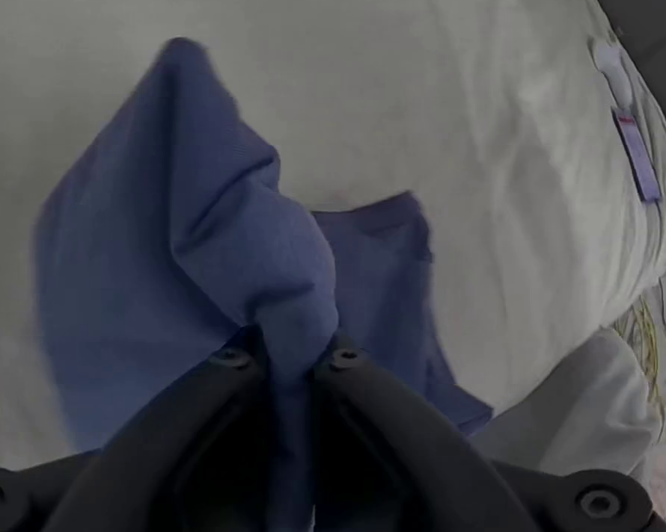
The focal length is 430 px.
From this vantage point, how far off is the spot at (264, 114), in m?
Roughly 0.283m.
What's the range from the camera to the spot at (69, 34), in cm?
It's 21.7cm away.
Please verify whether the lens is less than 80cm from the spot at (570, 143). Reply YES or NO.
YES
